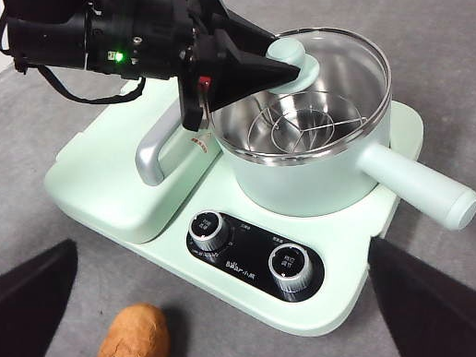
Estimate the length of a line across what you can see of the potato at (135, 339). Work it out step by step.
Real size ~ 5.8 cm
Edges: (104, 339), (170, 339)
Size in pixels = 170 - 104 = 66 px
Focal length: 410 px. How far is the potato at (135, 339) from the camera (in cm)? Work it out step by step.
Depth = focal length * real size / size in pixels = 410 * 5.8 / 66 = 36.0 cm
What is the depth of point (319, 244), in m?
0.356
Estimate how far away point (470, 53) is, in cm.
52.6
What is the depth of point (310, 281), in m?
0.334
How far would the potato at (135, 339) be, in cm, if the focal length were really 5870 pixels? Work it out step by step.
Depth = focal length * real size / size in pixels = 5870 * 5.8 / 66 = 515.8 cm
